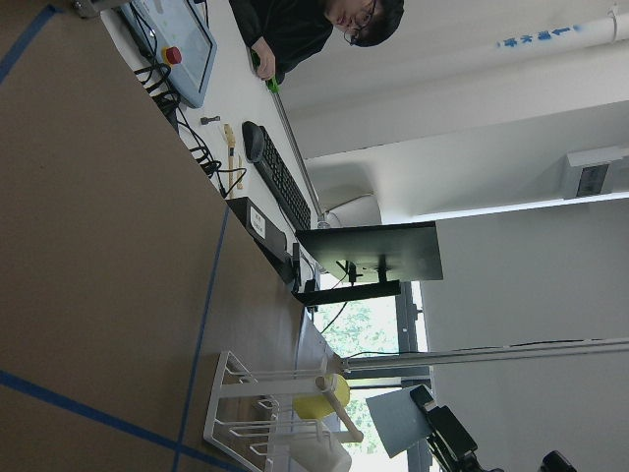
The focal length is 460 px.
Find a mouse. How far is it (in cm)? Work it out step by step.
Pixel: (252, 133)
Edges: (250, 122), (257, 161)
Size in pixels = √((257 - 250)² + (161 - 122)²) = 40 px
Real size ≈ 10.0 cm
Depth = focal length · real size / size in pixels = 460 · 10.0 / 40 = 115.0 cm
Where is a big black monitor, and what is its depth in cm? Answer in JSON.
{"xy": [380, 256], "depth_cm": 115.9}
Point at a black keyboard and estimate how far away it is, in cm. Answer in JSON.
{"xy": [280, 182], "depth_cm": 136.5}
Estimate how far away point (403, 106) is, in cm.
243.4
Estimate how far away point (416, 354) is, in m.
1.342
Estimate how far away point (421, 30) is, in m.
2.575
